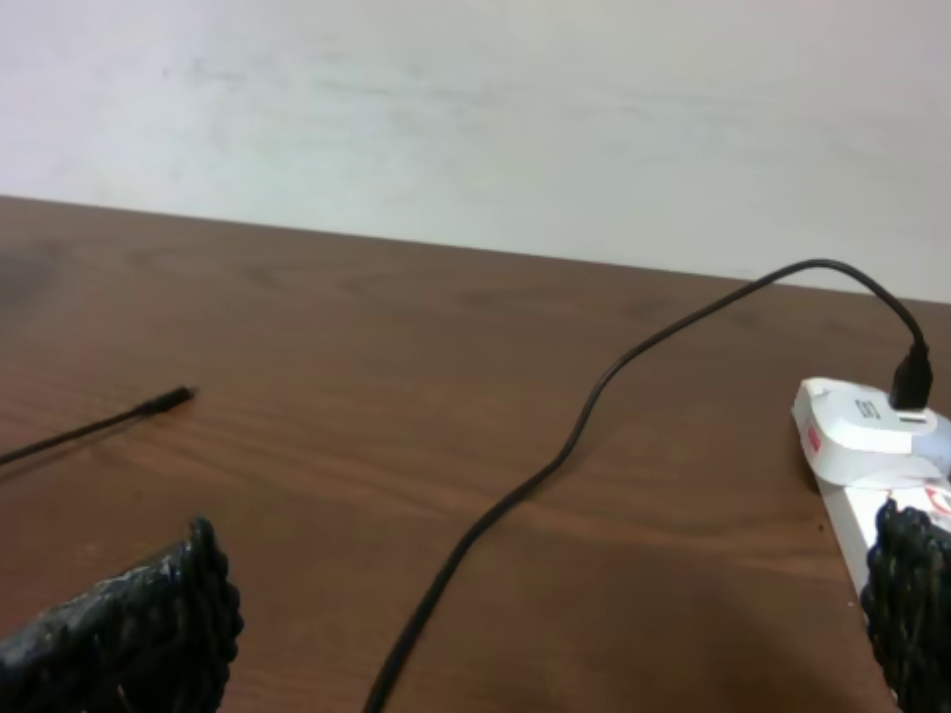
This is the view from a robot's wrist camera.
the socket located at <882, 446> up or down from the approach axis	down
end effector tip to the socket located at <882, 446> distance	0.275 meters
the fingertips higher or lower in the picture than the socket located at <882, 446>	lower
